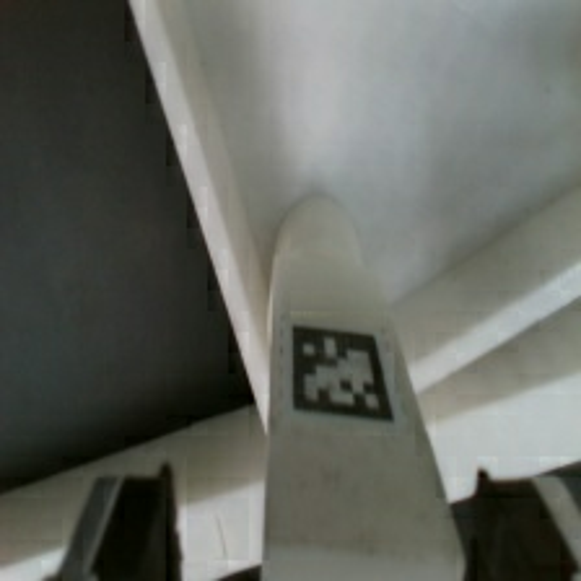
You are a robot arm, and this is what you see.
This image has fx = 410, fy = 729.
[INFO] which farther pixel (x=307, y=359) or pixel (x=457, y=509): pixel (x=457, y=509)
[INFO] camera-to-pixel (x=351, y=470) distance: 0.071 m
[INFO] farther object (pixel (x=405, y=392) | pixel (x=434, y=141)): pixel (x=434, y=141)
[INFO] which farther pixel (x=302, y=468) or pixel (x=258, y=315): pixel (x=258, y=315)
